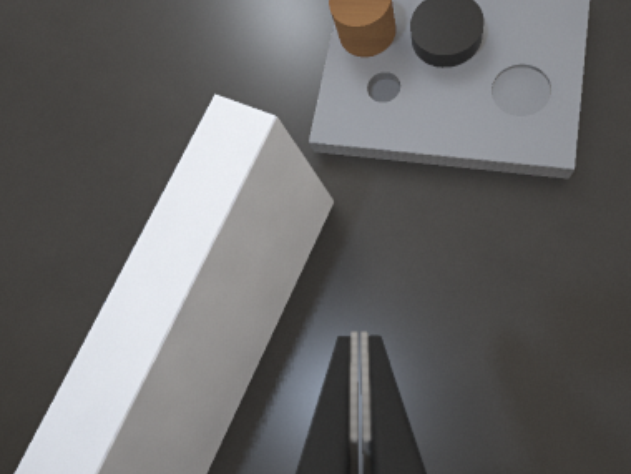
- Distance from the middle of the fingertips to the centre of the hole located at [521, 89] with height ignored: 7.2 inches
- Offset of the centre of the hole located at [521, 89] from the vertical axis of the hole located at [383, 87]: 3.4 inches
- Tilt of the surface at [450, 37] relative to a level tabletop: 0 deg
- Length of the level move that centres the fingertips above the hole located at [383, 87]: 7.0 inches
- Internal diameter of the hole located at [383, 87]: 0.9 inches
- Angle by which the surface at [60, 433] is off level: 0 deg
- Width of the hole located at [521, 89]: 1.4 inches
